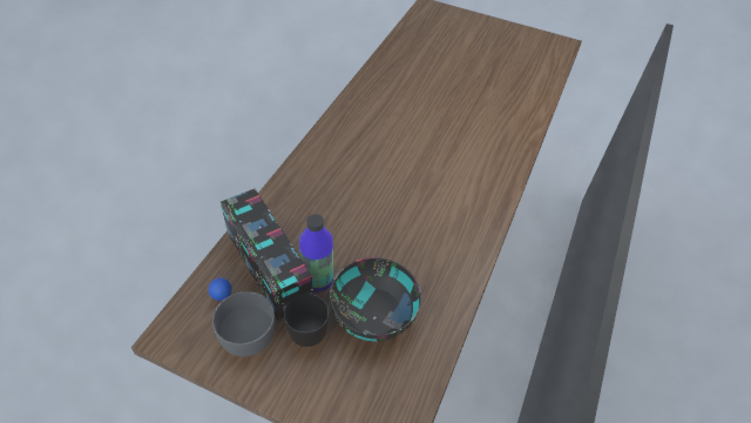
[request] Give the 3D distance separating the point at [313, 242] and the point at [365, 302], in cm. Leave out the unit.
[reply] 17.5
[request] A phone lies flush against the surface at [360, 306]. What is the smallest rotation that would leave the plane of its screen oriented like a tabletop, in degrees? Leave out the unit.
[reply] 0
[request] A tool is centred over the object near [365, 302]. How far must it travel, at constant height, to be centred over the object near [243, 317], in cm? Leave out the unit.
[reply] 23.9
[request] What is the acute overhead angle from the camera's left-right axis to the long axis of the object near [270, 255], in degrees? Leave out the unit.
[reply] 58
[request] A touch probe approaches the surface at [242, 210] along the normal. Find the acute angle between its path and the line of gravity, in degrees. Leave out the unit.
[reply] 0
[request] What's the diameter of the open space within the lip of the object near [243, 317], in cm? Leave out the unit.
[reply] 10.3
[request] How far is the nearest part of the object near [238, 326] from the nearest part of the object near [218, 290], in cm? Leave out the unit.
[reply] 2.2
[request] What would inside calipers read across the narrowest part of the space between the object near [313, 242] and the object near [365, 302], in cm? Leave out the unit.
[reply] 1.8
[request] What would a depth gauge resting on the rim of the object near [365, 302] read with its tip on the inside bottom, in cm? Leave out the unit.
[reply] 5.7
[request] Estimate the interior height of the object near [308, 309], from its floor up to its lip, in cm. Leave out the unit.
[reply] 5.3
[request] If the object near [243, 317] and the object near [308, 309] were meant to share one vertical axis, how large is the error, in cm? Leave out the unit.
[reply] 11.1
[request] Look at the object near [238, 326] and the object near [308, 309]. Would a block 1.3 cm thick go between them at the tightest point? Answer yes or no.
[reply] Yes
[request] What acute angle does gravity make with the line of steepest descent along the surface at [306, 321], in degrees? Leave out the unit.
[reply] 90
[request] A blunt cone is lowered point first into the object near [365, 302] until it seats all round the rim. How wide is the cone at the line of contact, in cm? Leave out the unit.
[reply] 16.3
